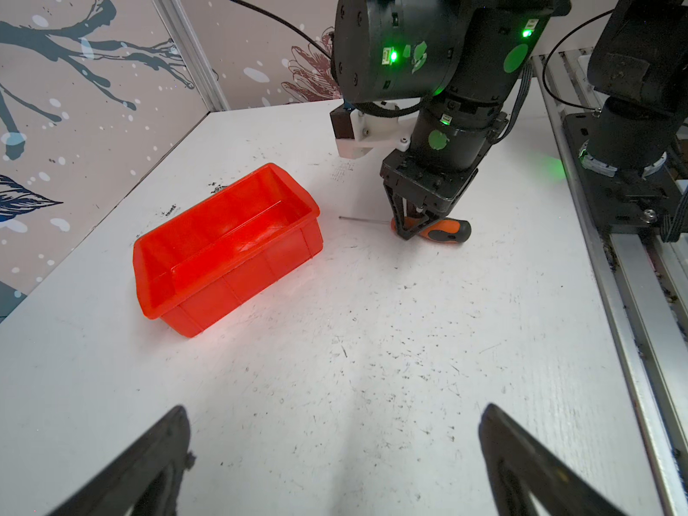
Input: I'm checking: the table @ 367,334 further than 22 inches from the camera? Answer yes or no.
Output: No.
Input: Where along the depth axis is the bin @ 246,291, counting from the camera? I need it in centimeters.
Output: Approx. 30.8 centimeters.
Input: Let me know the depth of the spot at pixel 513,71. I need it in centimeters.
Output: Approx. 17.0 centimeters.
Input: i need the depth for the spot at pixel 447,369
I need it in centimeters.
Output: Approx. 24.0 centimeters.
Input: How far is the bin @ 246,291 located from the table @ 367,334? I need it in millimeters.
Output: Approx. 136 millimeters.
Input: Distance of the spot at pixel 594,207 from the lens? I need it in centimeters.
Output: Approx. 29.7 centimeters.
